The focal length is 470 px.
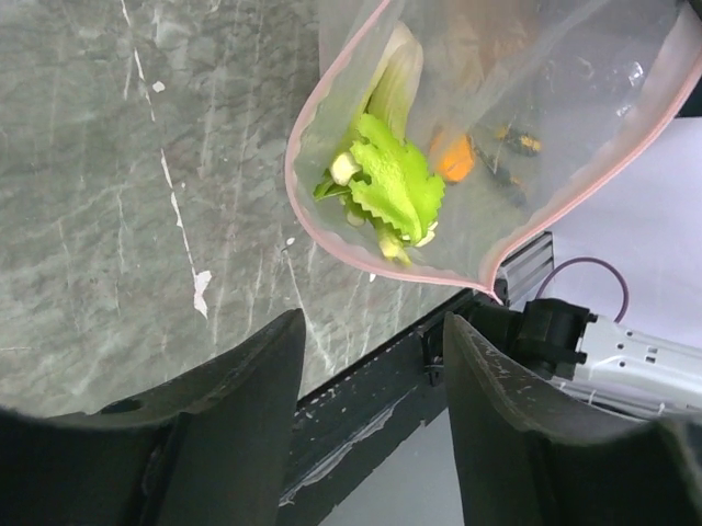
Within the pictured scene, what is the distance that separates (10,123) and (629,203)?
0.73 meters

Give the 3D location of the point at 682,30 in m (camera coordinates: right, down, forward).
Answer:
(0.110, -0.077, 0.147)

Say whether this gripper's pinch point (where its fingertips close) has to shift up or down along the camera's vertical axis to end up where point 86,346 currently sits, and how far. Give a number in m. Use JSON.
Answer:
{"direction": "down", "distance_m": 0.030}

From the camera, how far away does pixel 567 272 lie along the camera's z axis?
78.9 centimetres

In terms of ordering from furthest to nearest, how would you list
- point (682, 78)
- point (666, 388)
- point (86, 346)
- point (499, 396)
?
point (666, 388), point (86, 346), point (682, 78), point (499, 396)

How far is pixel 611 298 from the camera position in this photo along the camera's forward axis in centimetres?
74.6

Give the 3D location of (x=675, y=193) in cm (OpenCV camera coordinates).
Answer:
(46.0, -9.9, 63.0)

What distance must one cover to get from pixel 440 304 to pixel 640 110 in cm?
40.6

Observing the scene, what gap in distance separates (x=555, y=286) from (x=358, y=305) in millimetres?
509

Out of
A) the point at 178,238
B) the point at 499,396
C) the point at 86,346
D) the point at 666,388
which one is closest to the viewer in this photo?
the point at 499,396

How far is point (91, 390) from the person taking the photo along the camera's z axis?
0.29 meters

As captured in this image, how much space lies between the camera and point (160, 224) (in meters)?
0.31

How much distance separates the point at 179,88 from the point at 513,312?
426 millimetres

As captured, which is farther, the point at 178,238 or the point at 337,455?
the point at 337,455

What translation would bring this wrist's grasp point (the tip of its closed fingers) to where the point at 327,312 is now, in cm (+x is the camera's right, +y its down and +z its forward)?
(-2.8, 2.6, 27.4)

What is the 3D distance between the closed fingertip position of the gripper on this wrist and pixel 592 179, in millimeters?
98

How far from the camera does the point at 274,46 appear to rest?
0.36 metres

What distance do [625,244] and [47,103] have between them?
2.414 feet

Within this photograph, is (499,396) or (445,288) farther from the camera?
(445,288)

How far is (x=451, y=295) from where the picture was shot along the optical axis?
57.3 cm

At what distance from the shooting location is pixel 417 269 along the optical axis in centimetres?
19.4

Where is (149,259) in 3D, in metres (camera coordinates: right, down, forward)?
(-0.125, -0.002, 0.308)

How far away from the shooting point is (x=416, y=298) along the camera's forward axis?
1.702 feet

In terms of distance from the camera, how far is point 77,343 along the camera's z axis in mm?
283

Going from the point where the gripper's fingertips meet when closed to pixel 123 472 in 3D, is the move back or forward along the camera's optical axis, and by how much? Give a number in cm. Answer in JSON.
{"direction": "back", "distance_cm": 9.6}

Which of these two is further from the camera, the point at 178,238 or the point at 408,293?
the point at 408,293

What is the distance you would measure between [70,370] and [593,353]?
0.45m
